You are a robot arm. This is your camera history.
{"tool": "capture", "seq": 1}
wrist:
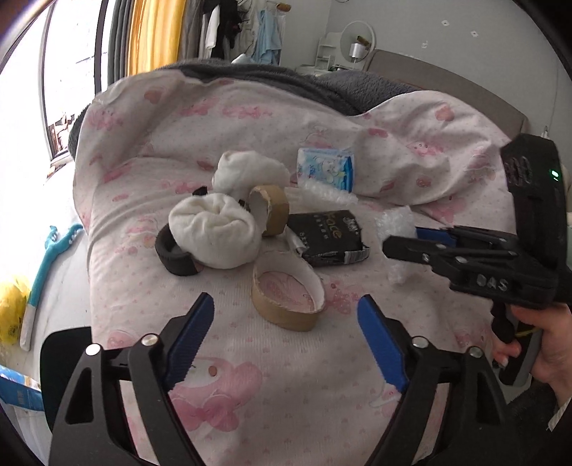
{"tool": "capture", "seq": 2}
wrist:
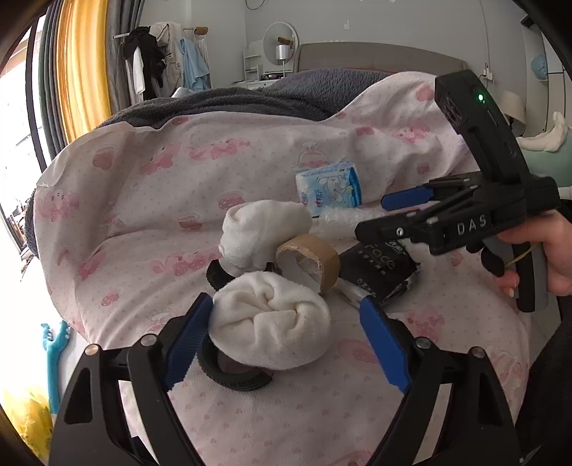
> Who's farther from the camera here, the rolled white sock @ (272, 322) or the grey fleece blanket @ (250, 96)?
the grey fleece blanket
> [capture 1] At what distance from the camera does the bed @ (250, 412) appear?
0.090 metres
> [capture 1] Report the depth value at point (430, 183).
0.265 metres
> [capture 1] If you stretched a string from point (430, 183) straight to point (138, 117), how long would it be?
0.452 metres
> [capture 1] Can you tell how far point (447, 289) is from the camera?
0.185 metres
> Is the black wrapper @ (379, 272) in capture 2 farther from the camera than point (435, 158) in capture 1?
no
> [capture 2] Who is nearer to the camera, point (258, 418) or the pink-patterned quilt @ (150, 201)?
point (258, 418)
